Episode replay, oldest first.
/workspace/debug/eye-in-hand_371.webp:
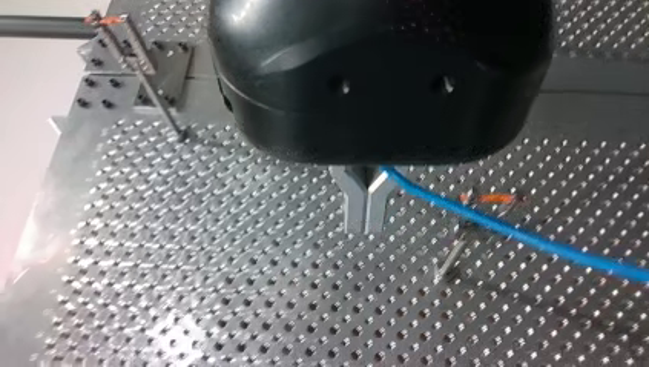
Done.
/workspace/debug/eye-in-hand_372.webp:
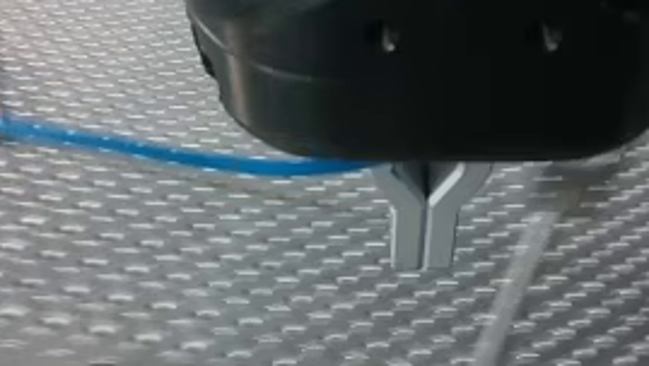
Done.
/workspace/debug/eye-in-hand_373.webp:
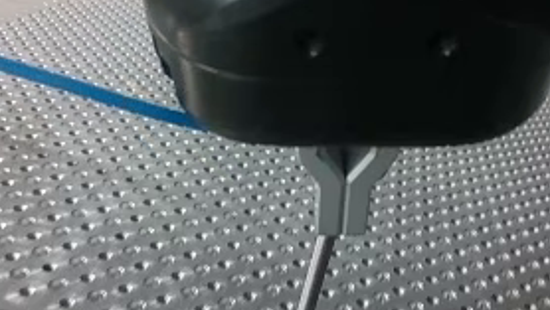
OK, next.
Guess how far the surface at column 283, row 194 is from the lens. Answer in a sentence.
It's 16.4 inches away.
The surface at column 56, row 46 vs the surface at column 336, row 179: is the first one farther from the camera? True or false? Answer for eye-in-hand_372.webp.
True
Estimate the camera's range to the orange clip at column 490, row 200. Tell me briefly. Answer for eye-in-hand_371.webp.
17.8 inches or so.
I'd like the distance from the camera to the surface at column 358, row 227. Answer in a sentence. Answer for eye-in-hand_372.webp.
It's roughly 15.9 inches from the lens.
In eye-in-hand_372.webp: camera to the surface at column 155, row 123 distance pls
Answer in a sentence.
It's 18.2 inches away.
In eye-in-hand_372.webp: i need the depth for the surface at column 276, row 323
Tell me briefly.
About 13.3 inches.
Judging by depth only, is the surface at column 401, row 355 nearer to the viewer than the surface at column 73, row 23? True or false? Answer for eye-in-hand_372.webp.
True
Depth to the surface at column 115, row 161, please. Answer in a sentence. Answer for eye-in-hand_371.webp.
It's 19.7 inches away.
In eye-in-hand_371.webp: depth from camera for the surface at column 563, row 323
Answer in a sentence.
Its depth is about 16.0 inches.
